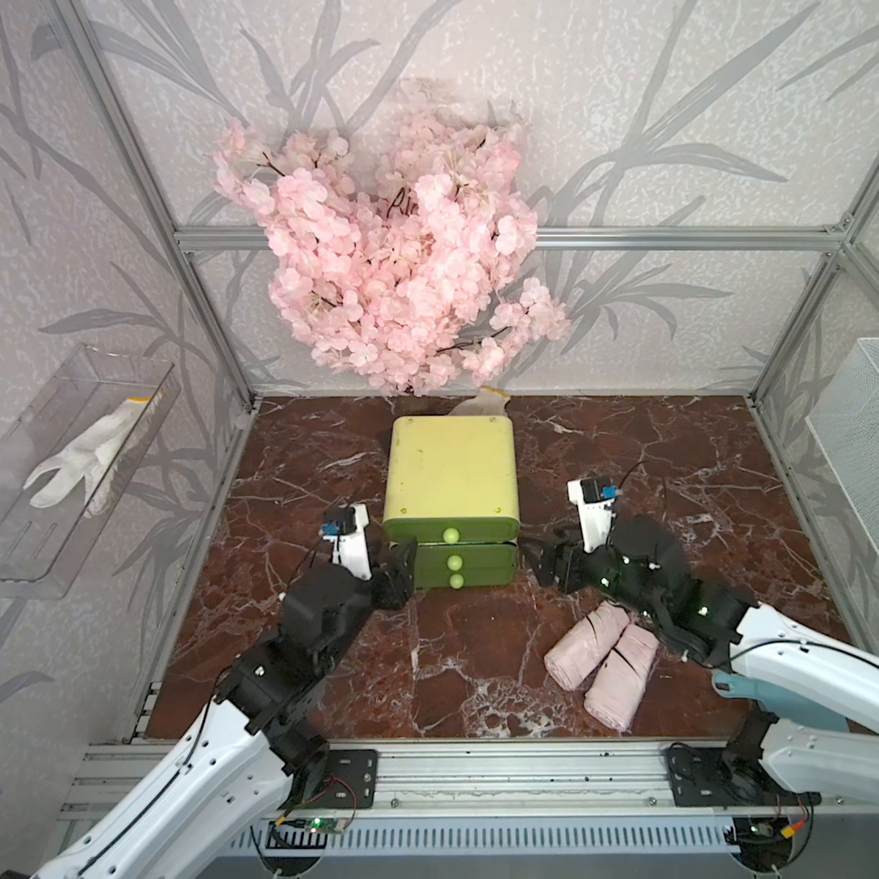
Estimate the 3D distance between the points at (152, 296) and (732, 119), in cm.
99.8
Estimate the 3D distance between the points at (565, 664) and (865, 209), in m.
0.90
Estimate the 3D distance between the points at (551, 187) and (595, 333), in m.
0.33
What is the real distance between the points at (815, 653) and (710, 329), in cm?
80.5
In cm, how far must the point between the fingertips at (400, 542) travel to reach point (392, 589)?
11.0
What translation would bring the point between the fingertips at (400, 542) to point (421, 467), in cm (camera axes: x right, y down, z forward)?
2.3, -10.2, 6.4
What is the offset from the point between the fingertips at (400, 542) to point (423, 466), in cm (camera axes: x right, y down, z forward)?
2.6, -10.3, 6.4
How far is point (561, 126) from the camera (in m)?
0.85
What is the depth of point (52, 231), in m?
0.72
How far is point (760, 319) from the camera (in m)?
1.12
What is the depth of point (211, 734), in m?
0.50
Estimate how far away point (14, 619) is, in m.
0.67
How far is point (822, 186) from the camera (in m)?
0.91
